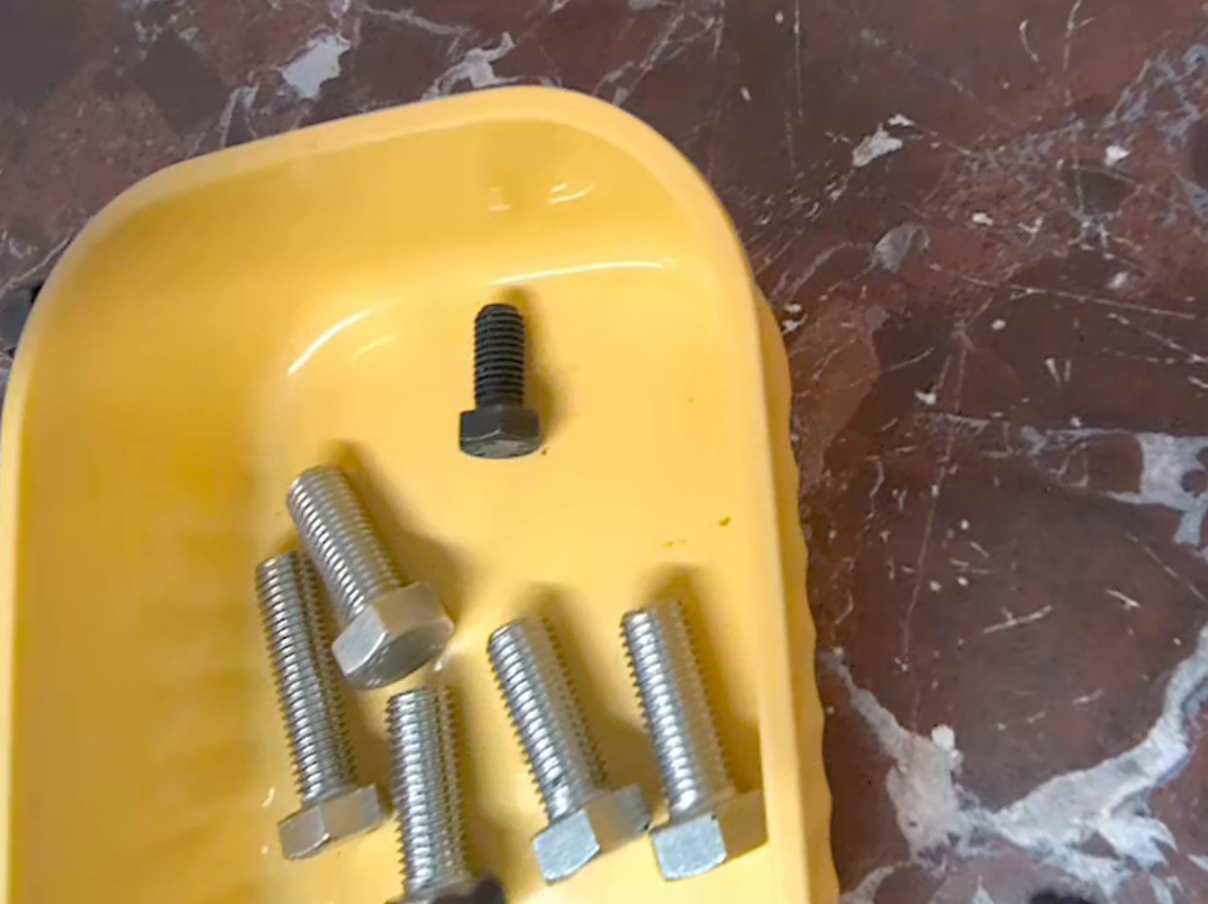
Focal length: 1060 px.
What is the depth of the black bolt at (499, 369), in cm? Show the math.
True size ≈ 3.4 cm
Endpoints: (499, 303), (499, 458)
Apparent size = 458 - 303 = 155 px
Distance from the camera = focal length × true size / apparent size = 1060 × 3.4 / 155 = 23.3 cm
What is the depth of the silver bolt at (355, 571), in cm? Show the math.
True size ≈ 5.2 cm
Endpoints: (303, 474), (410, 673)
Apparent size = √((410 - 303)² + (673 - 474)²) = 226 px
Distance from the camera = focal length × true size / apparent size = 1060 × 5.2 / 226 = 24.4 cm
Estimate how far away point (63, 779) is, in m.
0.216
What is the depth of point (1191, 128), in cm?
21.9
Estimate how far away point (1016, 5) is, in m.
0.233
